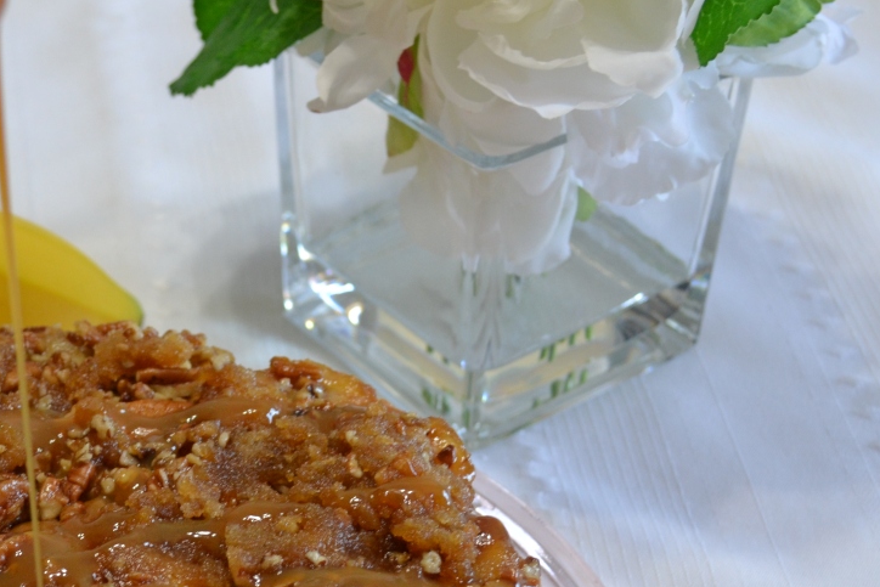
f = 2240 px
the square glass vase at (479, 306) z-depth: 67.9 cm
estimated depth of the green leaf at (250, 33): 66.4 cm
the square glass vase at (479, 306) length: 13.6 cm
